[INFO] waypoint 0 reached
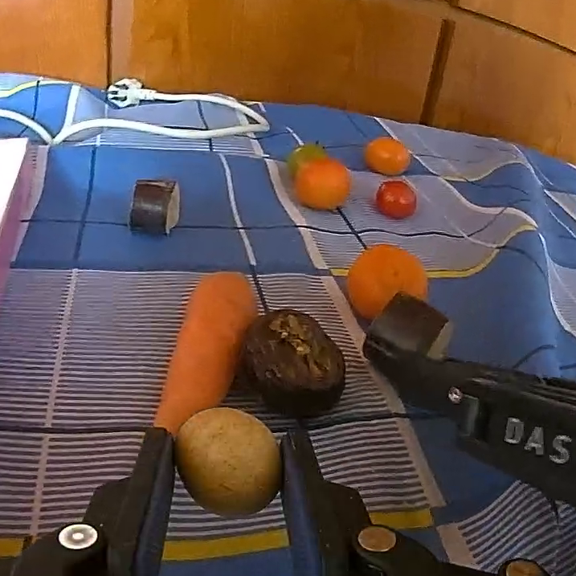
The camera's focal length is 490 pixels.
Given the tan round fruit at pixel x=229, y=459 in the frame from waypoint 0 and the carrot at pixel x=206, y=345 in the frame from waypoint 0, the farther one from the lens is the carrot.
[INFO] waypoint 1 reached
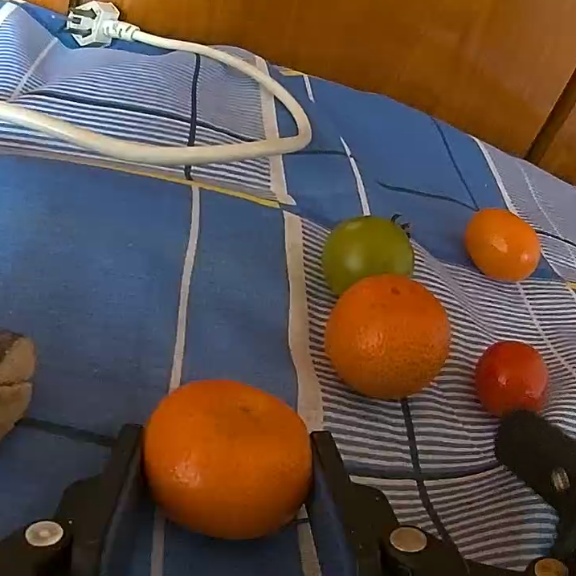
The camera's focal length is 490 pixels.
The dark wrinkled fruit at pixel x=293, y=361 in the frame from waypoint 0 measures 4.2 cm across.
